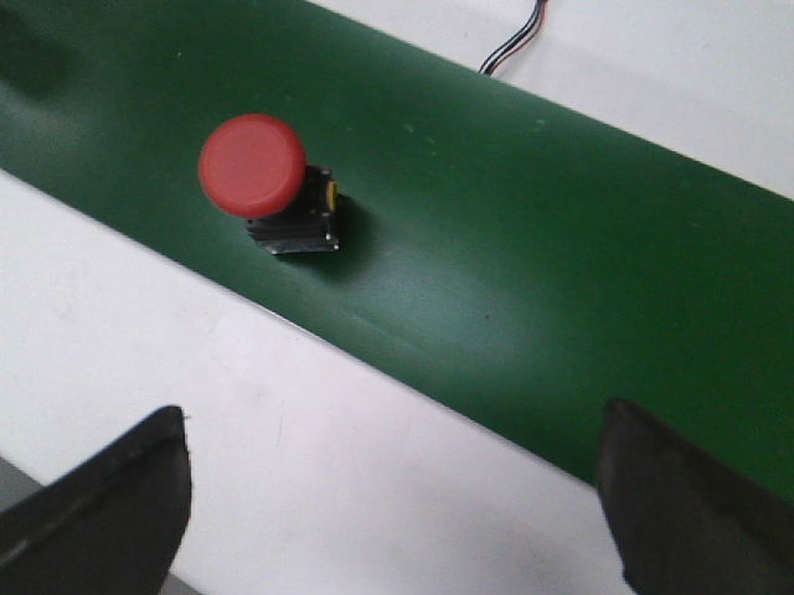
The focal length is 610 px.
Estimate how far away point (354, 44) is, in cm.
30.0
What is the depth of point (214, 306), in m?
0.355
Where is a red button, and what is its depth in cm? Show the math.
Location: (252, 161)
Endpoints: (228, 212), (275, 119)
Apparent size = √((275 - 228)² + (212 - 119)²) = 104 px
Real size ≈ 3.6 cm
Depth = focal length · real size / apparent size = 610 · 3.6 / 104 = 21.1 cm
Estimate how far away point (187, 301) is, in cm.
35.7
